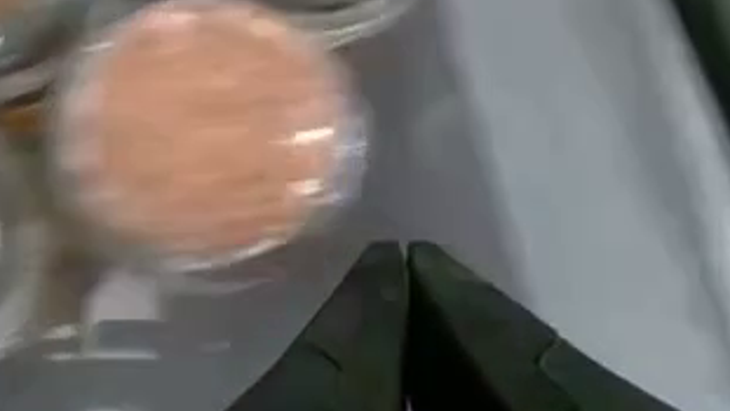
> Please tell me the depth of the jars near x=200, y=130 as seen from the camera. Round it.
Around 9 cm.
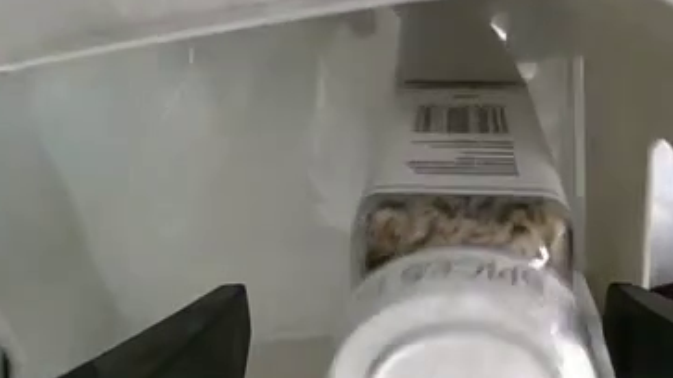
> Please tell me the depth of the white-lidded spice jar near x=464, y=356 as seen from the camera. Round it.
Around 9 cm.
